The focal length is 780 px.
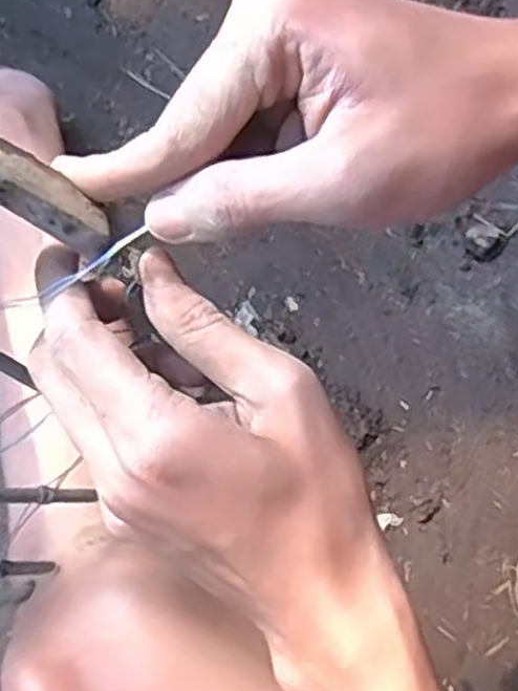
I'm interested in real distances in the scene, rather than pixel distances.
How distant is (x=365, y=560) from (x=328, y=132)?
130 mm

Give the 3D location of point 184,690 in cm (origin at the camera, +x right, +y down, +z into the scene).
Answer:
(-3.1, 14.4, 32.0)

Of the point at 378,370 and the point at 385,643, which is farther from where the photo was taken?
the point at 378,370

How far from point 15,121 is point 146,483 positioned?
455 mm

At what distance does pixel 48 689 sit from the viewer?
32.4 centimetres

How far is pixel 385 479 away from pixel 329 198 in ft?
1.353

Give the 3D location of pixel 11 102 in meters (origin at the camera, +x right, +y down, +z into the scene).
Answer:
(-0.190, -0.186, 0.611)

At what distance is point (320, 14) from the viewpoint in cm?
21.1

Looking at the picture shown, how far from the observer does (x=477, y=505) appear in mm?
561

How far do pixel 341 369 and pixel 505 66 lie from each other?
41.1 centimetres

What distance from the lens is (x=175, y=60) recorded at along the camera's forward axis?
743mm

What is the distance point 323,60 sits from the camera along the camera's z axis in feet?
0.698

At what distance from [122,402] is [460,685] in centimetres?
40.5

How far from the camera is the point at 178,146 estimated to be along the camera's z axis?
223 millimetres

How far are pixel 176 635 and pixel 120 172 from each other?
0.202 meters

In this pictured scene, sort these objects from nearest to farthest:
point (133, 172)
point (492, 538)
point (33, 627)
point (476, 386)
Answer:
point (133, 172) → point (33, 627) → point (492, 538) → point (476, 386)

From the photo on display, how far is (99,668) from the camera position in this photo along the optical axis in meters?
0.326

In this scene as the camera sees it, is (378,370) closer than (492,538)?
No

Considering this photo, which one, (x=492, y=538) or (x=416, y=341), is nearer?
(x=492, y=538)

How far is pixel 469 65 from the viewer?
218 millimetres

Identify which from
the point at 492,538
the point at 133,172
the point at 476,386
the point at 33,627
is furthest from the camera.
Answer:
the point at 476,386

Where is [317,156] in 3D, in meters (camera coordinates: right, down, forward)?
(0.016, -0.051, 0.215)

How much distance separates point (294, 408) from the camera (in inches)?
9.43
